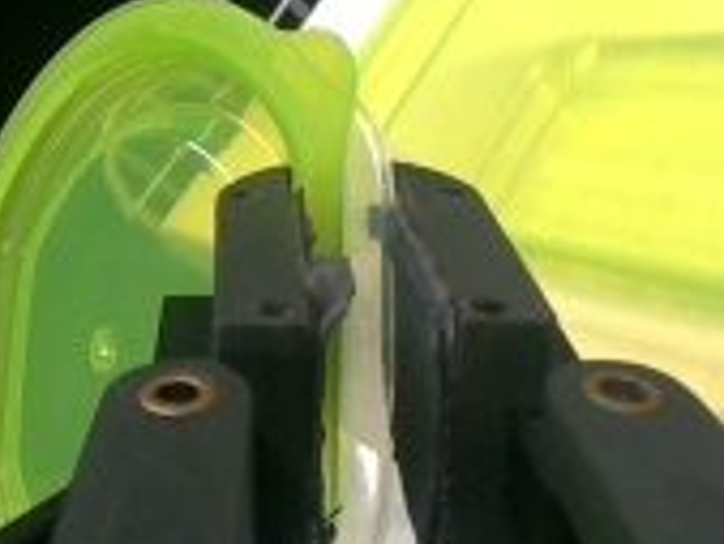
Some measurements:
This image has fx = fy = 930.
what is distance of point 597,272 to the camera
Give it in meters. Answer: I'd estimate 0.166 m.
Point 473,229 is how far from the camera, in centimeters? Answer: Depth: 9.7 cm.
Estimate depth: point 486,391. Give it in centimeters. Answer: 8.2 cm, roughly.
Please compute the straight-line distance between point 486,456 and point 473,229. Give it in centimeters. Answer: About 2.4 cm.
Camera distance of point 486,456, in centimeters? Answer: 8.4 cm from the camera.
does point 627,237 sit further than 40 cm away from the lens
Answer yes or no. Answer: No.
